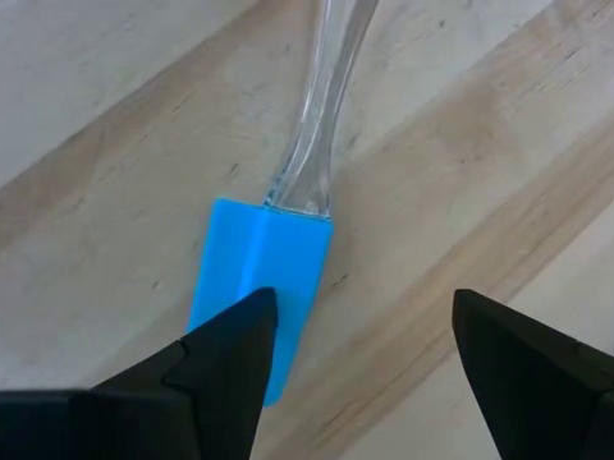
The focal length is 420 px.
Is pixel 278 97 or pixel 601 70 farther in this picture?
pixel 601 70

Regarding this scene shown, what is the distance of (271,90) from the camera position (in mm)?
97

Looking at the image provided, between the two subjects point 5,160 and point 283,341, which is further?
point 283,341

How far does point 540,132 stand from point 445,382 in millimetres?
84

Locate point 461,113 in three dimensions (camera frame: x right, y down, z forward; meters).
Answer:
(0.042, -0.032, 0.111)

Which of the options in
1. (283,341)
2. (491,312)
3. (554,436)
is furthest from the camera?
(283,341)

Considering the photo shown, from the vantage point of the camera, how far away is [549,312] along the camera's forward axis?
13.8cm

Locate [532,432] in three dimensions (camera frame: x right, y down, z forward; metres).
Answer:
(0.040, 0.036, 0.070)

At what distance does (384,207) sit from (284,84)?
4.1 cm

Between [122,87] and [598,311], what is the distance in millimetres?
166

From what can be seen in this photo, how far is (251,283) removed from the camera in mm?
102

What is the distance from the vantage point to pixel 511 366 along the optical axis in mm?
76

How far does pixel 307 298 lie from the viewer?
10.7 cm

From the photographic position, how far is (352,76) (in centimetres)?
10.1

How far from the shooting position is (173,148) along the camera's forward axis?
9.5 cm

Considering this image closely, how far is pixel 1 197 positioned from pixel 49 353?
0.037 metres

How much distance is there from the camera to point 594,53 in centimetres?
11.8
